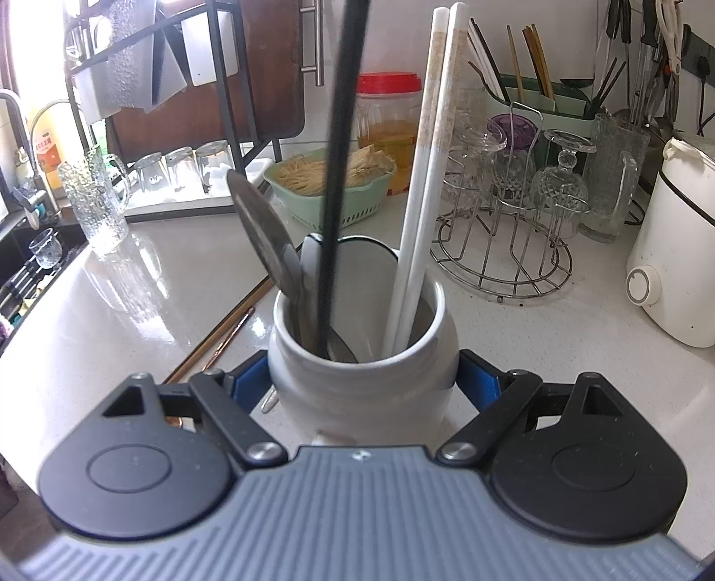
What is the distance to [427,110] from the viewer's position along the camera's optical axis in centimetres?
12.7

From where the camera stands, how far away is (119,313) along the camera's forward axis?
30.9cm

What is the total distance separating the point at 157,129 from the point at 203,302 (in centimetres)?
36.2

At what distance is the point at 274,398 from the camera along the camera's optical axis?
0.233 metres

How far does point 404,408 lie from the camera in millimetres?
106

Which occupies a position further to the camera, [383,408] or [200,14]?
[200,14]

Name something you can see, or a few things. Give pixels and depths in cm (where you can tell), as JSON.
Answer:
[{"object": "dark dish rack", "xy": [223, 82], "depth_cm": 32.5}, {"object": "white ceramic crock", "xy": [362, 380], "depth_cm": 10.0}, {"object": "wire stand", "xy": [505, 250]}, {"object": "white spoon", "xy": [311, 268]}, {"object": "red-lidded jar", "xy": [388, 121], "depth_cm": 41.7}, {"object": "white countertop", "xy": [559, 340], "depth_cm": 25.5}]

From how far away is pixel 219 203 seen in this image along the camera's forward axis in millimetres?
447

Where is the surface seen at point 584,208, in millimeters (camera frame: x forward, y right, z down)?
(304, 249, -75)

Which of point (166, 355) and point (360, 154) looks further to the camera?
point (360, 154)

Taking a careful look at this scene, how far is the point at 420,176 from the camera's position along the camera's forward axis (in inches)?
5.23

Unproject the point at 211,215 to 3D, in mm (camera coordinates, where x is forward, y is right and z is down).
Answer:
(458, -227, -91)

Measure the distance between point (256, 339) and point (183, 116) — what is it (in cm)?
40.8

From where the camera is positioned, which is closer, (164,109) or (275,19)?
(275,19)

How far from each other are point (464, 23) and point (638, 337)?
1.042ft

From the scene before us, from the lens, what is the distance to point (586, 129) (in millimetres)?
341

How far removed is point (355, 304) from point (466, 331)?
0.557ft

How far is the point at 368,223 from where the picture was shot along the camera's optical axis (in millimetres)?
409
